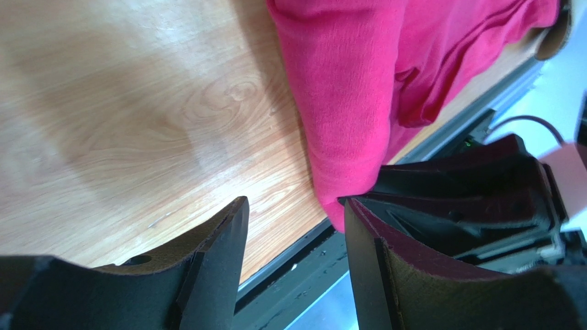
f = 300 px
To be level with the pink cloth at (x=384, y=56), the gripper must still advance 4.5 cm.
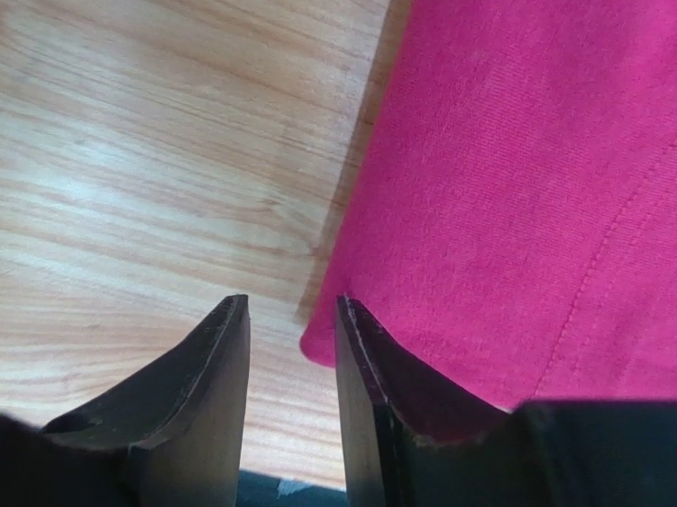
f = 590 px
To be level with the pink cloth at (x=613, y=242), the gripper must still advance 2.0 cm.
